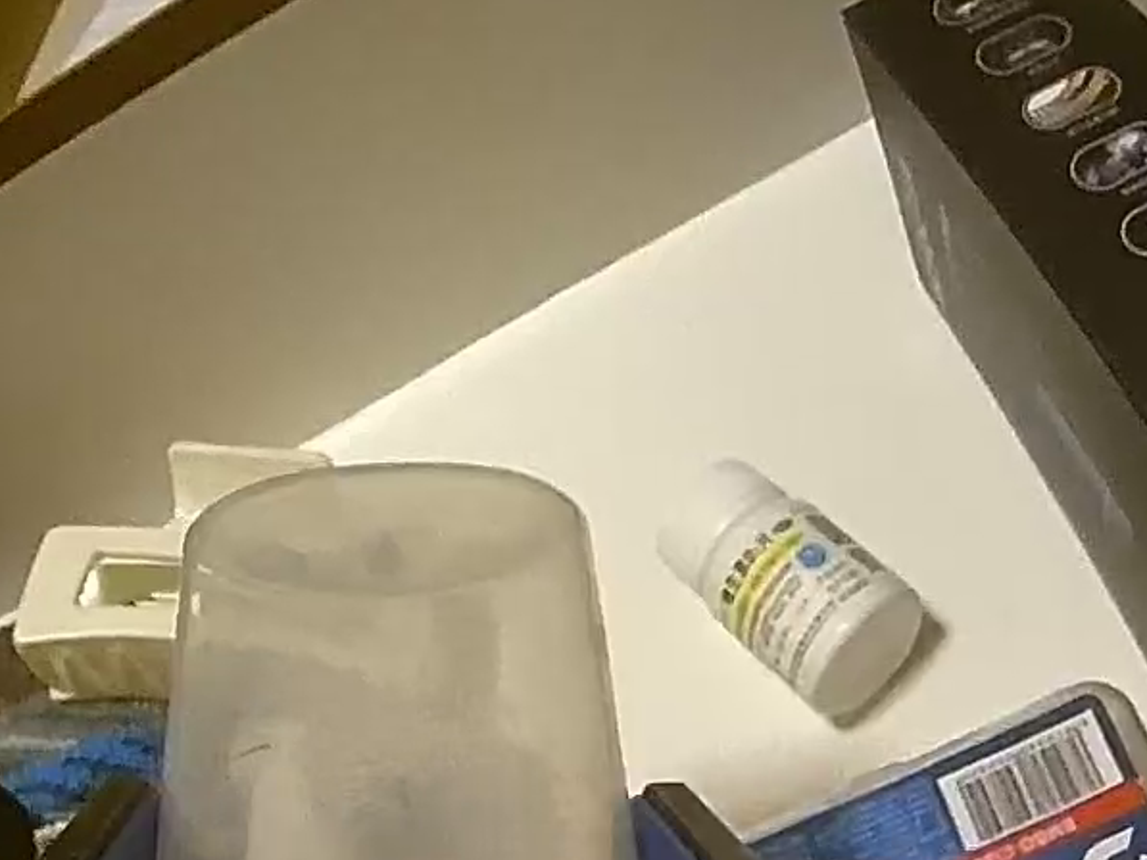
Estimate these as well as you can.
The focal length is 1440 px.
Input: In the real world, how wide is the small white bottle located at column 794, row 609?
Output: ~1.1 in
Input: how long is the thing, the small white bottle located at column 794, row 609
Output: ~2.0 in
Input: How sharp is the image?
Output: The image is rather soft and blurry, so small print is hard to read.
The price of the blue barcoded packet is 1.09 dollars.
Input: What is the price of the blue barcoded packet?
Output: 1.09 dollars
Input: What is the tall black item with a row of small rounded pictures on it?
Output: A box
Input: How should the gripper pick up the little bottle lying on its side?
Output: Grip it gently across its body
